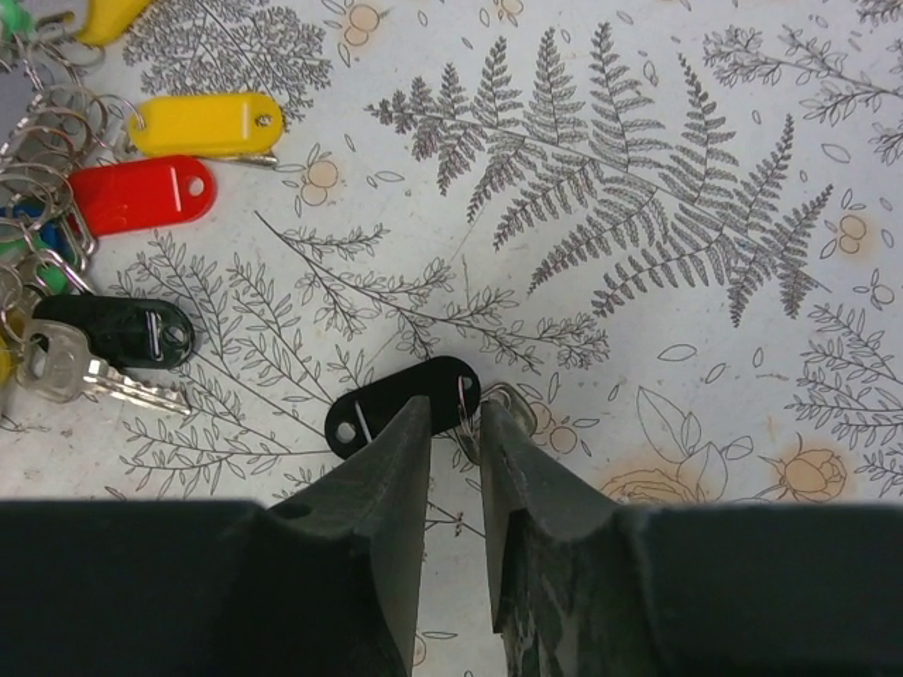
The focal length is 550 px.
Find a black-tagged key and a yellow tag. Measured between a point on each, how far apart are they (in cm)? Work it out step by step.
Black-tagged key: pixel (133, 332), depth ≈ 16.3 cm
Yellow tag: pixel (208, 126), depth ≈ 17.7 cm
Offset in the image plane ≈ 6.9 cm
Depth offset = 17.7 − 16.3 = 1.4 cm
Straight-line distance = √(offset in the image plane² + depth offset²) = √(6.9² + 1.4²) = 7.0 cm
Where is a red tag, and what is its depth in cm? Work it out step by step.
Position in the image: (161, 191)
Edges: (77, 205), (215, 183)
Apparent size = √((215 − 77)² + (205 − 183)²) = 140 px
Real size ≈ 4.3 cm
Depth = focal length × real size / apparent size = 550 × 4.3 / 140 = 16.9 cm
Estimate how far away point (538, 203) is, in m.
0.18
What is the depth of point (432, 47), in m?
0.19
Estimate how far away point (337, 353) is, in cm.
17.1
